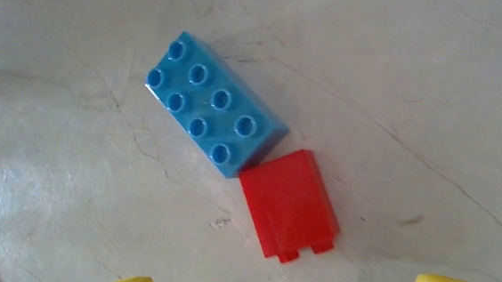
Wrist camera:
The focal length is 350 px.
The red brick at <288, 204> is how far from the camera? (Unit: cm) Roughly 14.3 centimeters from the viewpoint.
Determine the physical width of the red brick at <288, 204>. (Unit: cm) Probably around 3.3 centimeters.
